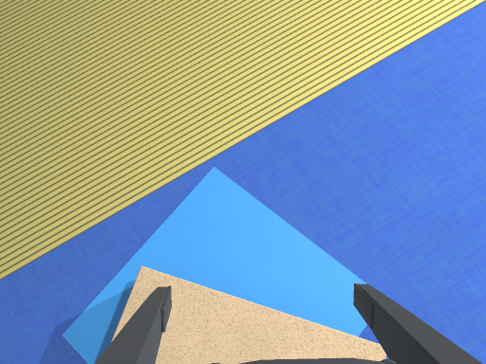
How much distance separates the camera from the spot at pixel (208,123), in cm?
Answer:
139.4 cm
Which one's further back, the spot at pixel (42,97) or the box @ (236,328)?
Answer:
The spot at pixel (42,97)
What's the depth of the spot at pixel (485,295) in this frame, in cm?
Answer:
46.3 cm
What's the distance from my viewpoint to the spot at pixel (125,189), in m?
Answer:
1.347 m
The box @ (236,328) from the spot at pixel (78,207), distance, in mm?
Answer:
1045 mm
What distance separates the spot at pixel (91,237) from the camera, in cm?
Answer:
53.9 cm
